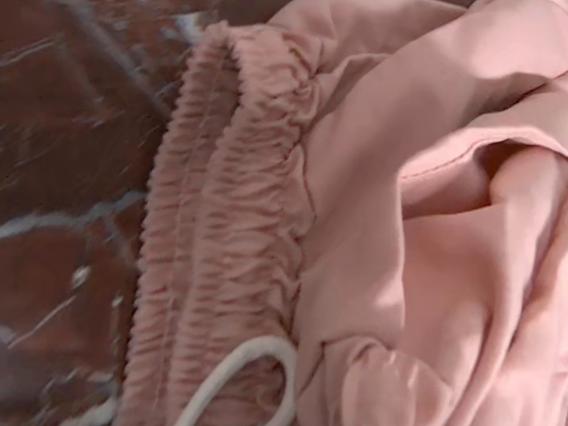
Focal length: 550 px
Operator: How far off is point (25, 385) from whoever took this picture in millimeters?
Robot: 169
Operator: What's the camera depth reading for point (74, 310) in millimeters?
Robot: 174
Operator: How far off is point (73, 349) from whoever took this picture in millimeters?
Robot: 175
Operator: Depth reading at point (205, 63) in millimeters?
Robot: 183
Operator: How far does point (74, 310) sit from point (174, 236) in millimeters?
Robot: 32
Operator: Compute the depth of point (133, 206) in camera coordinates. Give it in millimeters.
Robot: 181
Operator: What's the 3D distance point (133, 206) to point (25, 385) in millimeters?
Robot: 51
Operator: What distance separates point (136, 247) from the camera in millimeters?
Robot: 182
